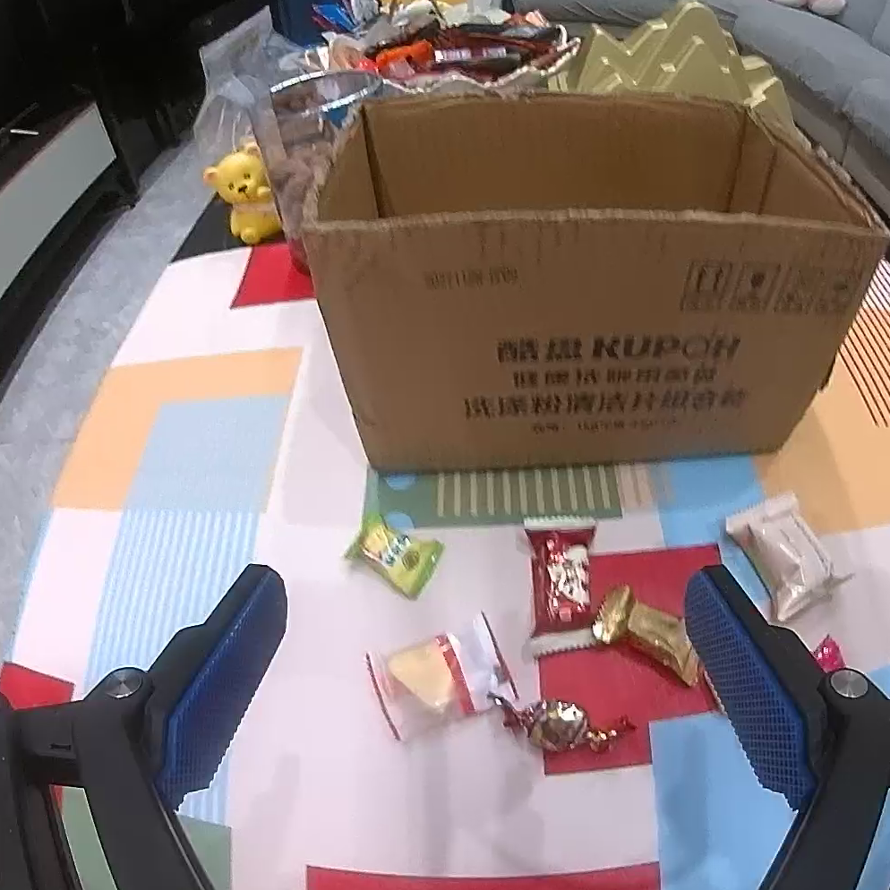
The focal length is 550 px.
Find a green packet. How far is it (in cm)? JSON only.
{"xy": [395, 553], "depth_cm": 25.2}
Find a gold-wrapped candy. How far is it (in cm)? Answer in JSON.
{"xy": [648, 632], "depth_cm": 22.0}
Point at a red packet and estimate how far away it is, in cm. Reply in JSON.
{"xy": [560, 589], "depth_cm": 23.1}
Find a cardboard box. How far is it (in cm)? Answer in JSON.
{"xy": [581, 314], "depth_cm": 20.1}
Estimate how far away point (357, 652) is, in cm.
23.5
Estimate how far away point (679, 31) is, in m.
0.309
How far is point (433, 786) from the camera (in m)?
0.196
